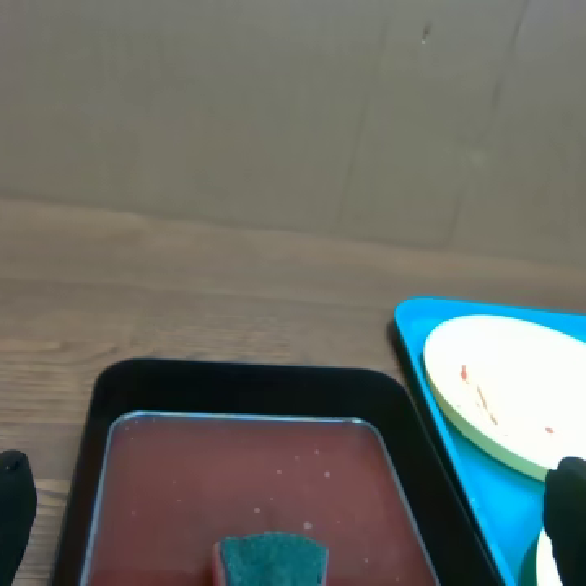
how far forward must the claw go to be level with the dark teal sponge
0.085 m
Relative to the gripper's current aim, how far over and up or down is the dark teal sponge?
0.010 m to the left; 0.133 m down
